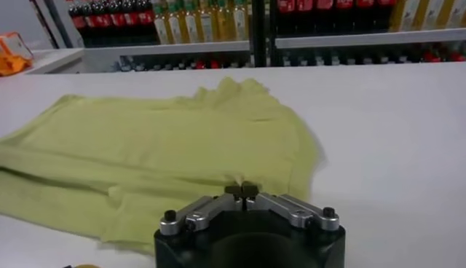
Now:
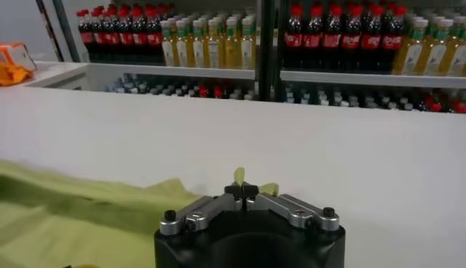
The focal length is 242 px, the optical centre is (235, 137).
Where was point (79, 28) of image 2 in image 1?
[70, 12]
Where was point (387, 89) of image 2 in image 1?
[386, 49]
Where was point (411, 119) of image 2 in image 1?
[401, 71]
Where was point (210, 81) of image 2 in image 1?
[206, 57]
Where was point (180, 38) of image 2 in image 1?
[171, 15]
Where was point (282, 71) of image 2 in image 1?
[276, 39]
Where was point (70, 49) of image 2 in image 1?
[63, 35]
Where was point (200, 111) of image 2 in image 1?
[196, 82]
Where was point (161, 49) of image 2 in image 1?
[154, 27]
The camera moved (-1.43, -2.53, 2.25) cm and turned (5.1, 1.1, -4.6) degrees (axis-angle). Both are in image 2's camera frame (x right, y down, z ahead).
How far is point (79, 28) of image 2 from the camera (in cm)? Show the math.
Match in image 1: (70, 12)
Lens distortion: small
Without the rotation = (70, 12) rotated by (-5.1, -1.1, 4.6) degrees = (80, 24)
Disparity in y = 24 − 28 = -4 px, too small to triangulate
Estimated depth ≈ 113.3 cm
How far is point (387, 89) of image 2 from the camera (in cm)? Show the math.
Match in image 1: (386, 49)
Lens distortion: small
Without the rotation = (386, 49) rotated by (-5.1, -1.1, 4.6) degrees = (381, 85)
Disparity in x = 381 − 387 = -6 px, too small to triangulate
Estimated depth ≈ 113.2 cm
